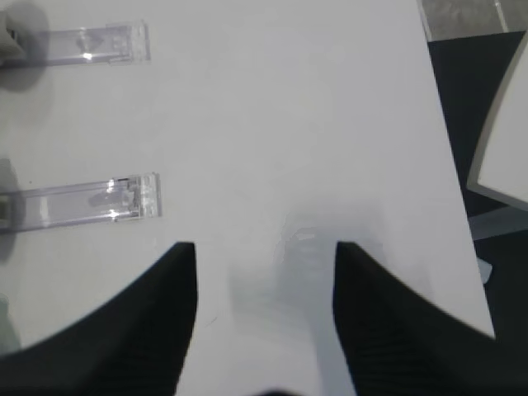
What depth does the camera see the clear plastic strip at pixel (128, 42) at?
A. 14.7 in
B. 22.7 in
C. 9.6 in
A
